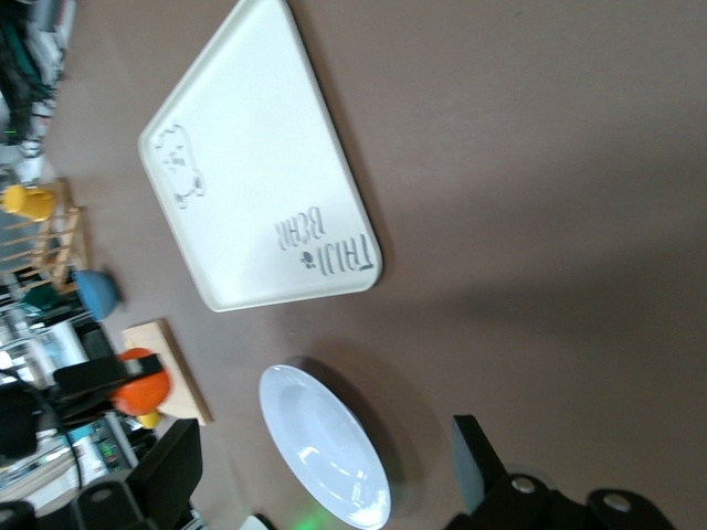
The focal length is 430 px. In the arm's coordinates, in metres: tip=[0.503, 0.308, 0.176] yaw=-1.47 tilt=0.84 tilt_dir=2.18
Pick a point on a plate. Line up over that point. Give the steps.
Plate: at (323, 442)
Spot straight below the gripper: (527, 265)
Offset right in the picture ≈ -0.205 m
Offset up in the picture ≈ -0.328 m
Picture right, in the arm's axes = (cos(yaw), sin(yaw)) = (cos(-1.47), sin(-1.47)) = (0.101, -0.995)
Picture up, in the arm's axes = (-sin(yaw), cos(yaw)) = (0.995, 0.101)
Move = offset right * picture right + offset up * picture up = -0.205 * (0.101, -0.995) + (-0.328) * (0.995, 0.101) = (-0.347, 0.171) m
Goal = tip + move = (0.503, 0.308) + (-0.347, 0.171) = (0.156, 0.479) m
Distance to move = sqrt((-0.347)^2 + 0.171^2) = 0.387 m
Lined up before moving (within 0.02 m)? 0.387 >= 0.02, so no
